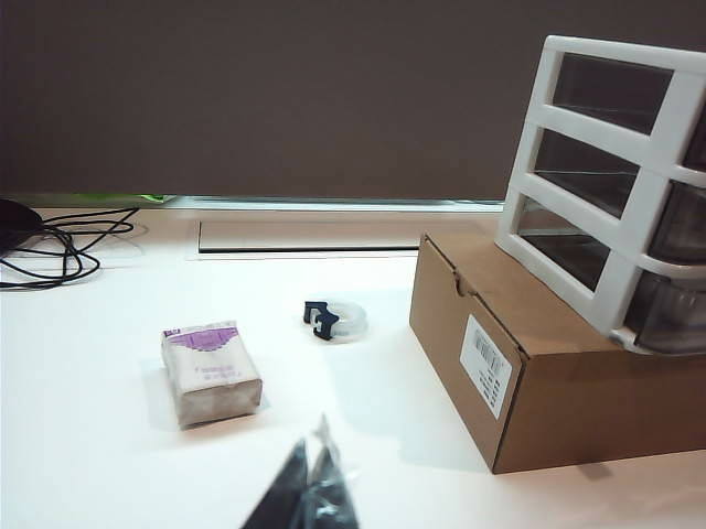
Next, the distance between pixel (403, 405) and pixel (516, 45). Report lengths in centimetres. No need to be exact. Straight line: 50 centimetres.
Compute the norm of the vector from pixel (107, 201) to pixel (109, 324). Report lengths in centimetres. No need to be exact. About 28 centimetres.
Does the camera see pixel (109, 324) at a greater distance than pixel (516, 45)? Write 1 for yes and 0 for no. 0
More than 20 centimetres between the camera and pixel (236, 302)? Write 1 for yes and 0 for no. 1
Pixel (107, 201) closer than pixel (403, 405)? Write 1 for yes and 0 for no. 0
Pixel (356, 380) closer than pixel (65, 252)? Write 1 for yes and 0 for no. 1
